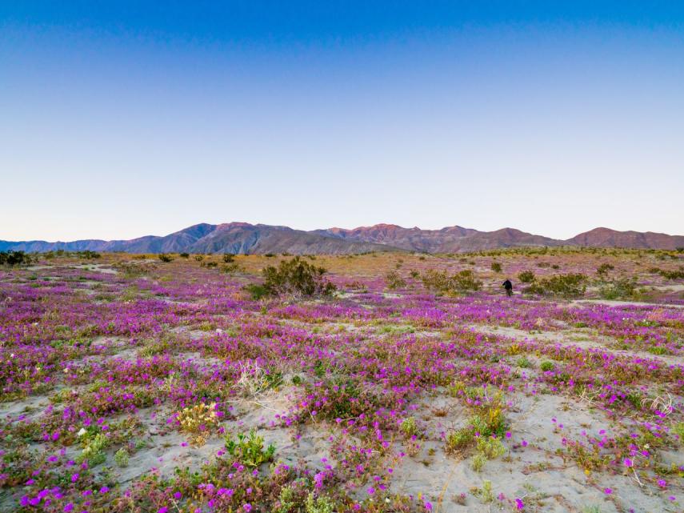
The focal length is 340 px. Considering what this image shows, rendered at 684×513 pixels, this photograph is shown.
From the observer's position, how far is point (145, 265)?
129 ft

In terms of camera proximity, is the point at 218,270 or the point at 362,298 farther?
the point at 218,270

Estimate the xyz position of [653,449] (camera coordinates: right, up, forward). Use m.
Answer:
(4.62, -2.86, 4.84)

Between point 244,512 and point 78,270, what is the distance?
34.6 metres

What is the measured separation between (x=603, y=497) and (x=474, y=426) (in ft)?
5.81

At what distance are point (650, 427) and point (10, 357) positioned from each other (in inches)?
514

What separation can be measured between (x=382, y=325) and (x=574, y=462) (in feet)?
28.7

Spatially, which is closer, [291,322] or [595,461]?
[595,461]

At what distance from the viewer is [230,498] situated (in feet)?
12.7

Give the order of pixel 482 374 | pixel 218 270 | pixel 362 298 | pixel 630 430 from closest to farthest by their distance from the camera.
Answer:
pixel 630 430, pixel 482 374, pixel 362 298, pixel 218 270

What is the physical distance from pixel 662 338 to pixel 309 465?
40.5 feet

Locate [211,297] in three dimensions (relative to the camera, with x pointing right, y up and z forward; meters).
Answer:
(-7.22, -2.31, 19.49)

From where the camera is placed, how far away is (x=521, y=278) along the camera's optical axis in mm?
28525

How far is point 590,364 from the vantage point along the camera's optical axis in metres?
8.20

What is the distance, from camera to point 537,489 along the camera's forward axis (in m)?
4.15

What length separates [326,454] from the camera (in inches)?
193

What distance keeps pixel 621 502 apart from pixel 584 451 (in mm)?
963

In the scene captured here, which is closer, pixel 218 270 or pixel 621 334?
pixel 621 334

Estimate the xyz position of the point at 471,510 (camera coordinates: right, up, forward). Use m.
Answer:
(1.49, -2.91, 3.84)

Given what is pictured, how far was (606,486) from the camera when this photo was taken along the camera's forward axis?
417 cm

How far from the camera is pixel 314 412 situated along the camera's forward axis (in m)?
5.68

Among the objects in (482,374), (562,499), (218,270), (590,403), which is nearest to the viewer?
(562,499)

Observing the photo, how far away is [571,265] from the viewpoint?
151 feet
